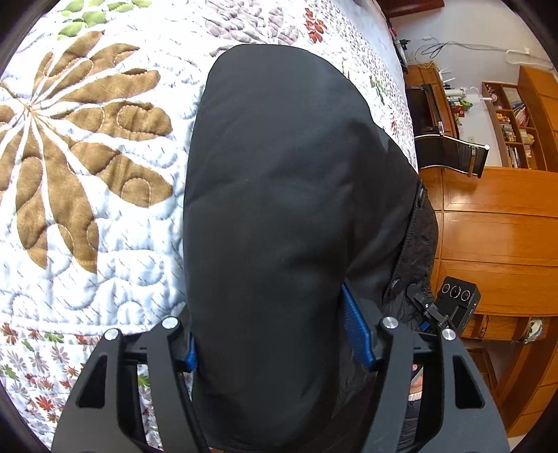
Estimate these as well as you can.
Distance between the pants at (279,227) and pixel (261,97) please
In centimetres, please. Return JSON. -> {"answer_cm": 7.2}
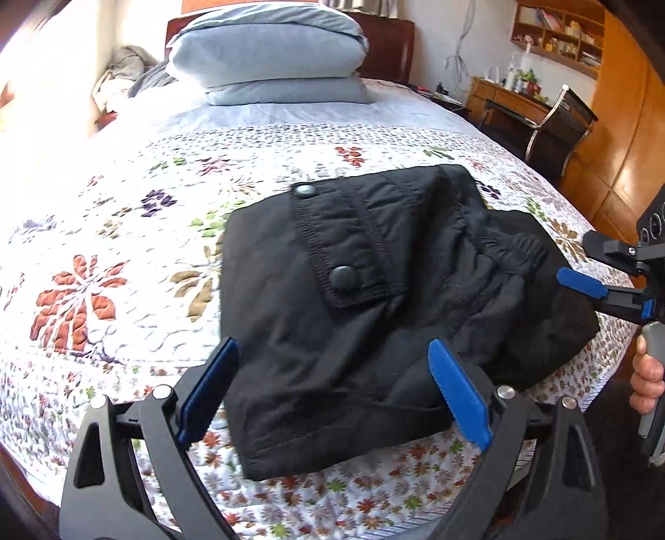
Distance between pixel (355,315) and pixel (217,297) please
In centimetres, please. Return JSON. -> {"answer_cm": 12.4}
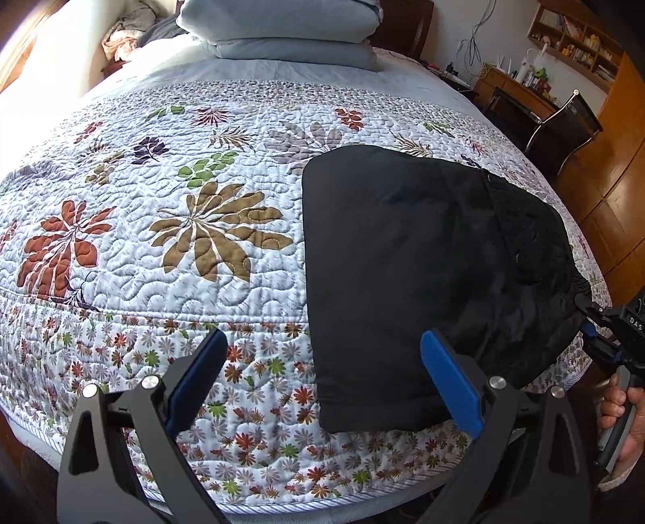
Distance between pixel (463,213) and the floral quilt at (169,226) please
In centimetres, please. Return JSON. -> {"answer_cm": 26.8}
